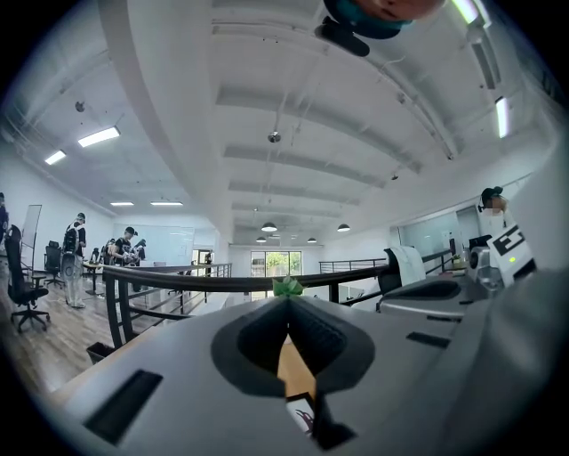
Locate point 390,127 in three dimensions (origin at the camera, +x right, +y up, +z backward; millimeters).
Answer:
(2318, 2228, -2079)

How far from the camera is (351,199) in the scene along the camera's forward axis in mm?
5341

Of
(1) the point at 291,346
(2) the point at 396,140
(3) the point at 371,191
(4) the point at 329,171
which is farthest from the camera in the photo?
(3) the point at 371,191

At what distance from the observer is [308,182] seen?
4.339 m

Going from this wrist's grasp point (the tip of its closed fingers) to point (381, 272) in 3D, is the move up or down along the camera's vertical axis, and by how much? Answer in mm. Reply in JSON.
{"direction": "down", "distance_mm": 229}

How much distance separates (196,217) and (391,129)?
627.5cm

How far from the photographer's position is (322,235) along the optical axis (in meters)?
7.032

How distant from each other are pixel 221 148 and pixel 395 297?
12.413 feet

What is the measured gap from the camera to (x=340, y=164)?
352.4 centimetres

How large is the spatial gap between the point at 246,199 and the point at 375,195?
5.267m

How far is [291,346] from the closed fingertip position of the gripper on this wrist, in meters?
0.538

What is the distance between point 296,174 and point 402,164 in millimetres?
3306

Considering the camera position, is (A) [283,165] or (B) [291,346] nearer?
(B) [291,346]

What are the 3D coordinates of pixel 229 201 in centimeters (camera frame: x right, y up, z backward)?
(-211.4, 102.9, -482.9)

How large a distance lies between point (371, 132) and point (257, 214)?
4918 mm

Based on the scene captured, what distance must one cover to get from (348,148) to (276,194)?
270.8 centimetres

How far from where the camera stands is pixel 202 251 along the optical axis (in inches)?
161.67

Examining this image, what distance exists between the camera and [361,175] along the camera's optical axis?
400.2 cm

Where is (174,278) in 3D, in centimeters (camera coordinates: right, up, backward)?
(-61.2, -27.4, -59.4)

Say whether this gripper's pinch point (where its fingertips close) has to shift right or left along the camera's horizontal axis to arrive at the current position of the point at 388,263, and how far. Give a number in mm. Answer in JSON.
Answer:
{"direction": "right", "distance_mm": 694}

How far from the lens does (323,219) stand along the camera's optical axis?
6632 mm

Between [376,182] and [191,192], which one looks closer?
[191,192]

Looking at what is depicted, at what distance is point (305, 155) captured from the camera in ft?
10.699

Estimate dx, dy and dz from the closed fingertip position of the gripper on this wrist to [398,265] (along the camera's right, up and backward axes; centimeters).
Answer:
(75.5, -19.7, -62.0)

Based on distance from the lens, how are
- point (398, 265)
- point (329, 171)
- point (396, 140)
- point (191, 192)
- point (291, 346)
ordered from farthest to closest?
point (329, 171) → point (396, 140) → point (191, 192) → point (398, 265) → point (291, 346)

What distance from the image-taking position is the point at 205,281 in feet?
2.108
